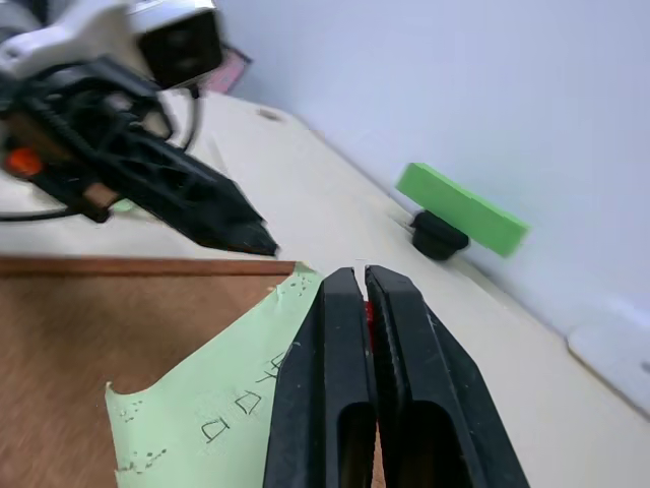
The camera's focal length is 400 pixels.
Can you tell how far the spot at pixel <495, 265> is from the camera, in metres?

It's roughly 0.629 metres from the lens.

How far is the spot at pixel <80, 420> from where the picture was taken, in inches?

Maybe 7.0 inches.

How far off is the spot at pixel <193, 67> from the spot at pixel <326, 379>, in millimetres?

Looks like 184 millimetres.

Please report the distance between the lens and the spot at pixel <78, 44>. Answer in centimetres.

It's about 15.9 centimetres away.

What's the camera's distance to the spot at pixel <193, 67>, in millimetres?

The spot at pixel <193, 67> sits about 196 millimetres away.

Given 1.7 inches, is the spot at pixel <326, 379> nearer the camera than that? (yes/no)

No

